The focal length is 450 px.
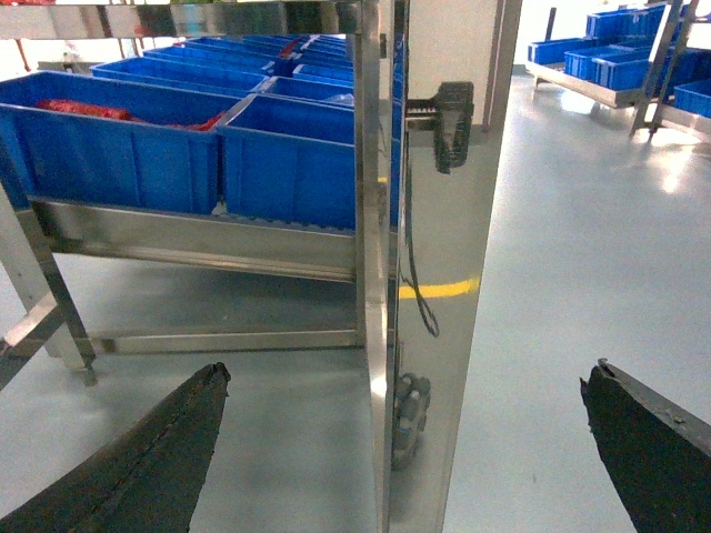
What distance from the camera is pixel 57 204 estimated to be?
0.806 m

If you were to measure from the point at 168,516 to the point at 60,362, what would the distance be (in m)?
1.050

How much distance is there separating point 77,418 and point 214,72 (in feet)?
3.576

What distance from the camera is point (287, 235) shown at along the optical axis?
0.861 meters

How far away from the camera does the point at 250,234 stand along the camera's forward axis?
855 millimetres

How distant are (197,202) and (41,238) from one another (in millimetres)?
259

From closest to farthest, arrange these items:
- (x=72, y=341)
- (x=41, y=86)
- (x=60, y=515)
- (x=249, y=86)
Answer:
1. (x=60, y=515)
2. (x=72, y=341)
3. (x=41, y=86)
4. (x=249, y=86)

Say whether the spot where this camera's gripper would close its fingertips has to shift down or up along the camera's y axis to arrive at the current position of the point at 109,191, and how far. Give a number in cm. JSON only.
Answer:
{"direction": "up", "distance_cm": 18.7}

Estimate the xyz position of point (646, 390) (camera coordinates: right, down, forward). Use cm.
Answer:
(5.5, 2.2, 8.7)

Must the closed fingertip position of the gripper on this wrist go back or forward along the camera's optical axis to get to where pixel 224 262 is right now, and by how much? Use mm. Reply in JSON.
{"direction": "forward", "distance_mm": 786}

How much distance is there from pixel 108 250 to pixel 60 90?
0.458m

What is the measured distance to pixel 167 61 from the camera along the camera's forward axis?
139.0 centimetres

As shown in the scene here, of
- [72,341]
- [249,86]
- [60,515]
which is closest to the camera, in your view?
[60,515]

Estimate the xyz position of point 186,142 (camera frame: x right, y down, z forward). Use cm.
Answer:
(-31.4, -24.1, 79.2)

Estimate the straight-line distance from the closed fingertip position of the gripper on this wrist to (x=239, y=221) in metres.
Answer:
0.805

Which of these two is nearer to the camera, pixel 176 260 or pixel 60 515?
pixel 60 515

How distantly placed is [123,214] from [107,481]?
0.861 metres

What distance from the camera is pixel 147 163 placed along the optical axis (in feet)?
2.671

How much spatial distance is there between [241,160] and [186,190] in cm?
12.5

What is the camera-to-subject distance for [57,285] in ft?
2.545

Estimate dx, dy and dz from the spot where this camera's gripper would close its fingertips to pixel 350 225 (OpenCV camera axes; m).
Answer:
(-0.034, -0.129, 0.813)

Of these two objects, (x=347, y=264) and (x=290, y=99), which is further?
(x=290, y=99)

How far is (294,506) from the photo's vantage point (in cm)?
68.0

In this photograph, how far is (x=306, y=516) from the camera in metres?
0.668

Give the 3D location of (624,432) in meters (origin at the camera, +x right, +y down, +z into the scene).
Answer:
(0.051, 0.030, 0.085)

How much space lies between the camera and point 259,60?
5.842 feet

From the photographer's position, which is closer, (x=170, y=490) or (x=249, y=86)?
(x=170, y=490)
